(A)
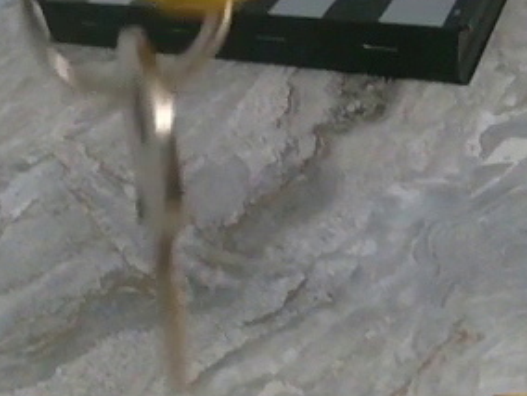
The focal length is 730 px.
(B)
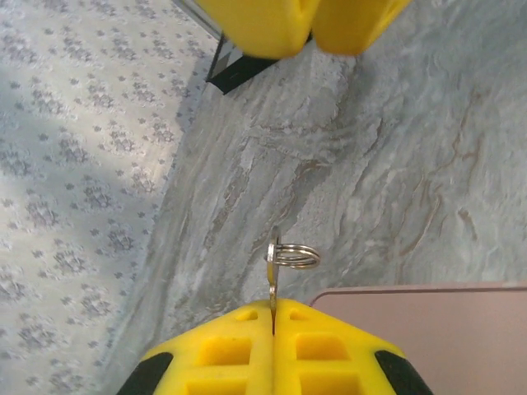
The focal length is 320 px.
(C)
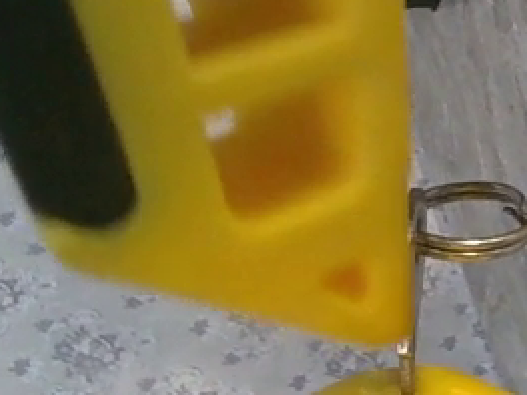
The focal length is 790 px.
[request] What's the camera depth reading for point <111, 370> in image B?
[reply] 48.3 centimetres
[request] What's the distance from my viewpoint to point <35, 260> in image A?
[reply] 40.2 centimetres
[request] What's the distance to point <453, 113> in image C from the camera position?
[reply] 60.3 centimetres
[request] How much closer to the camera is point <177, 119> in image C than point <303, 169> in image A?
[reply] 37.8 centimetres
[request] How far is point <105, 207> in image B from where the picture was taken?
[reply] 57.2 centimetres
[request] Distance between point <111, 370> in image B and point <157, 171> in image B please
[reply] 35.5 centimetres
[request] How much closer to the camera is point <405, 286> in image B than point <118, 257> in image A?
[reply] 25.1 centimetres
